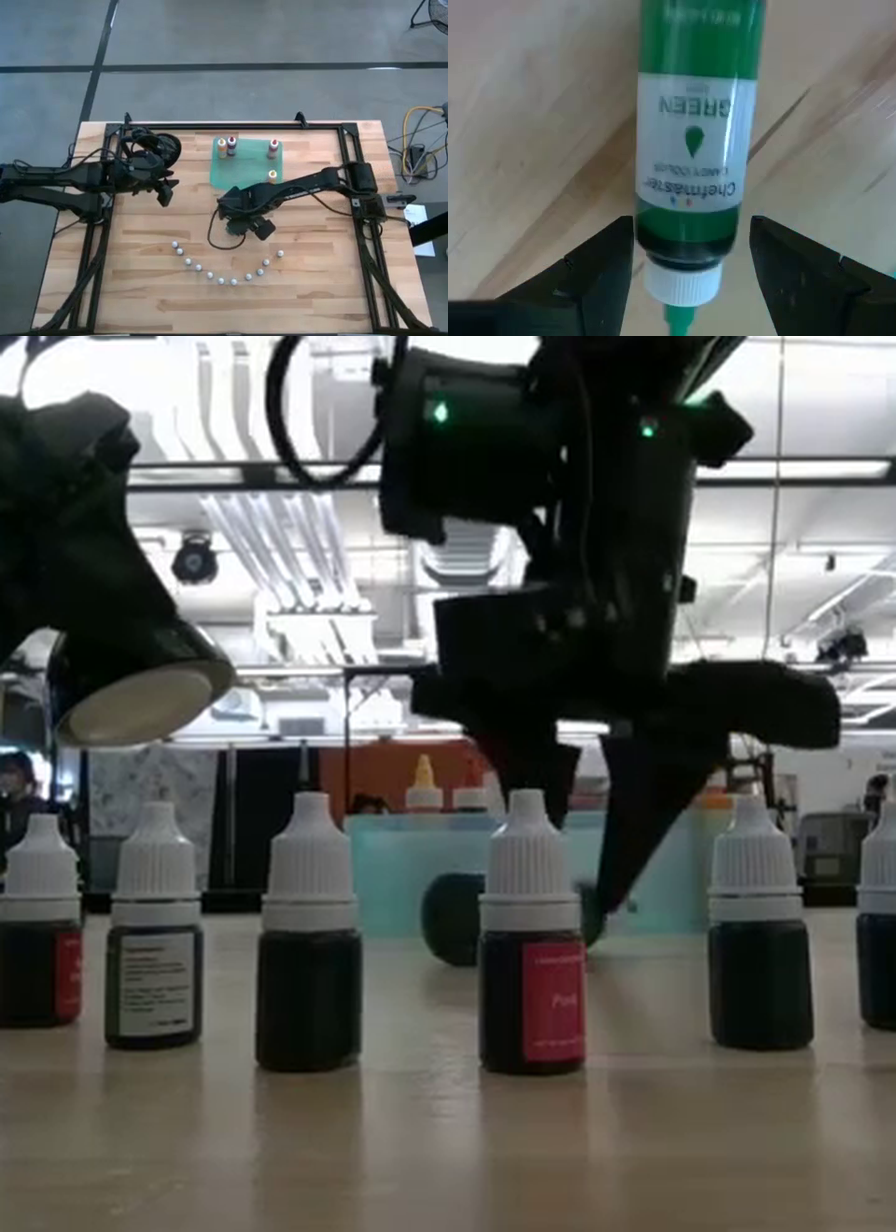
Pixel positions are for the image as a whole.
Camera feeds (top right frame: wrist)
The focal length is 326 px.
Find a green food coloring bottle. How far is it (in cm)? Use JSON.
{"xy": [690, 130], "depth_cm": 8.5}
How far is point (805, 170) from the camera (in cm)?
13.3
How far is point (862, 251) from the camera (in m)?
0.15
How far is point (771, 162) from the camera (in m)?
0.13
